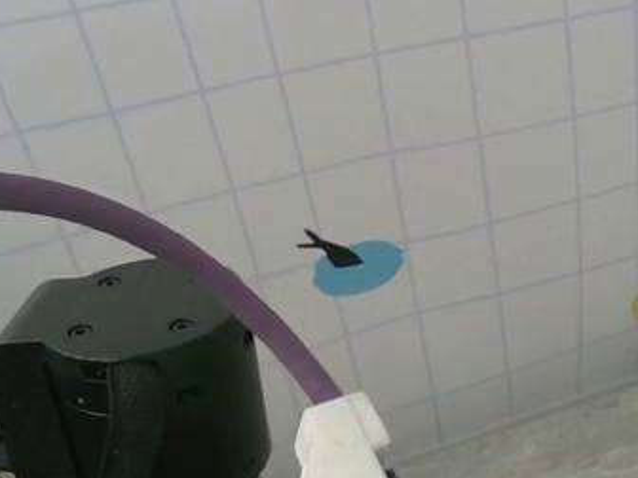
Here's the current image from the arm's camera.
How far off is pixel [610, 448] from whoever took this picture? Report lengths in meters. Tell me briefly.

Looks like 0.660 m.

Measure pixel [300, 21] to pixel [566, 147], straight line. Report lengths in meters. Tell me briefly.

I'd say 0.269 m.

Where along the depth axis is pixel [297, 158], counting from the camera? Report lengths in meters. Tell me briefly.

Around 0.627 m.

